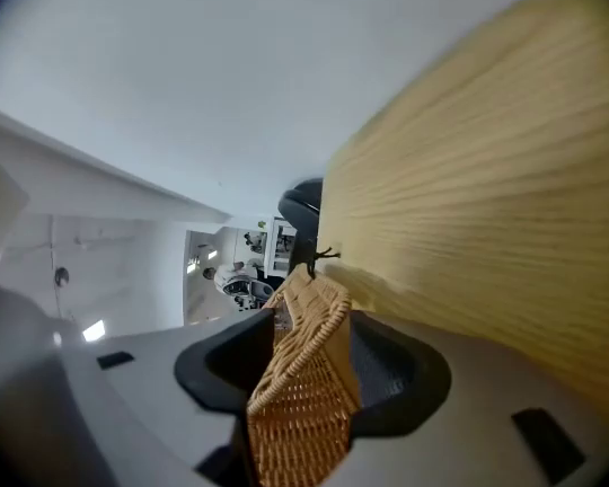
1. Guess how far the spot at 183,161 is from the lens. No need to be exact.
31 cm.
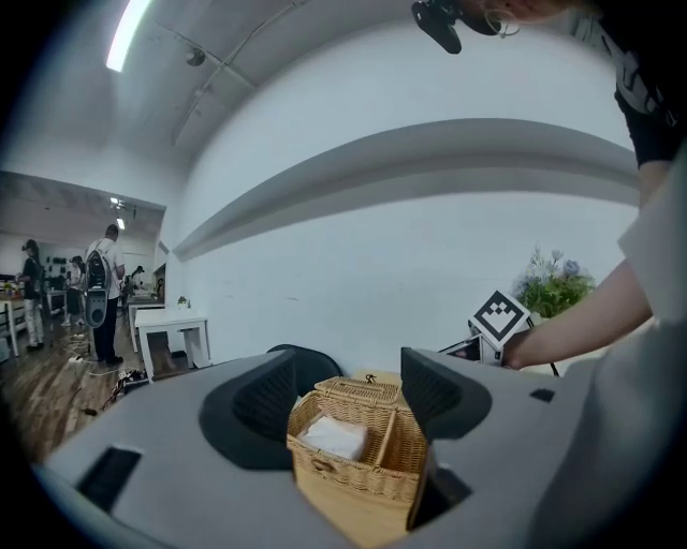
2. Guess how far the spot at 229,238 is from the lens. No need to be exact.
99 cm.
